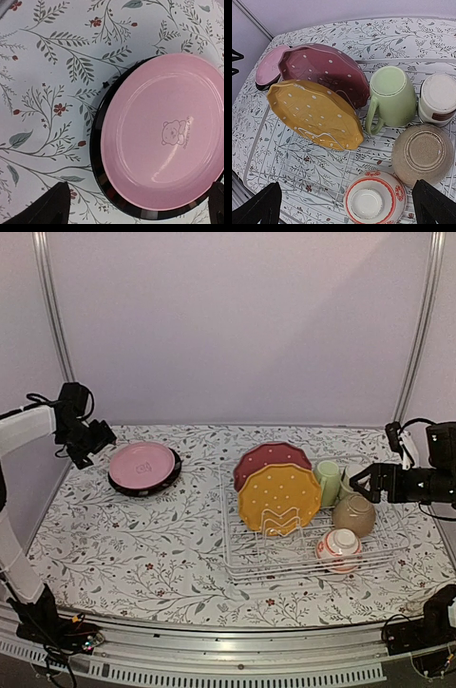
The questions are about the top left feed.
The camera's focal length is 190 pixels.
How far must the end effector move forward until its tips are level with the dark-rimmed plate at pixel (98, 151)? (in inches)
approx. 3.3 inches
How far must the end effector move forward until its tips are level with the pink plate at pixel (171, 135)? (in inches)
approx. 5.4 inches
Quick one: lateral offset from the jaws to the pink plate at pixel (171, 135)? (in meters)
right: 0.042 meters
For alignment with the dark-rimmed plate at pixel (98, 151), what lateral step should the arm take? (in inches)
left: 1.7 inches
